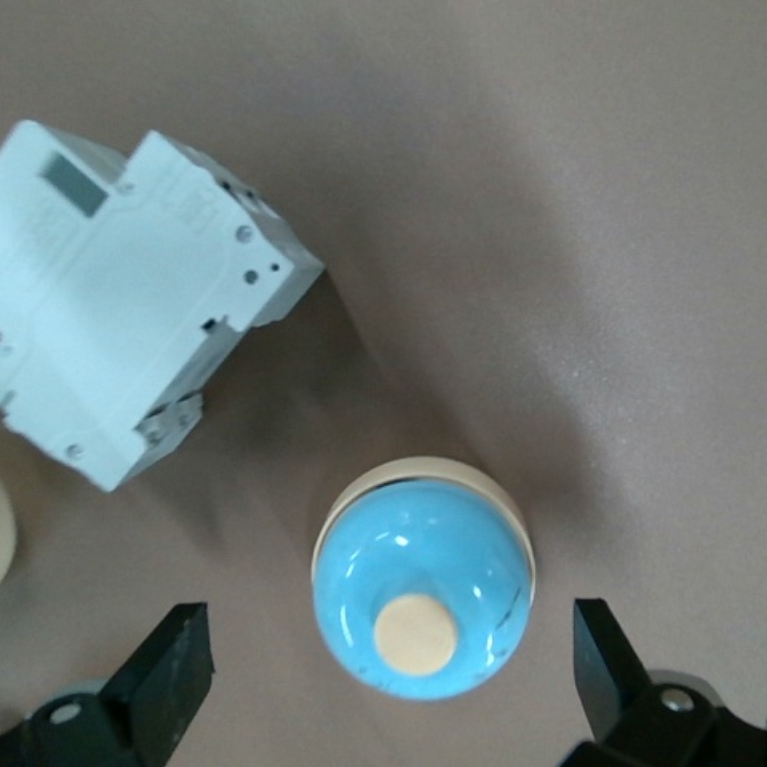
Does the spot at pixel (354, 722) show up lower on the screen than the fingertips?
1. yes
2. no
1.
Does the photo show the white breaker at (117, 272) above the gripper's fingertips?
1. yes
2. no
1.
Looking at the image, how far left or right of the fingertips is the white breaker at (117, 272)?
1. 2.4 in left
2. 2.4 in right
1.
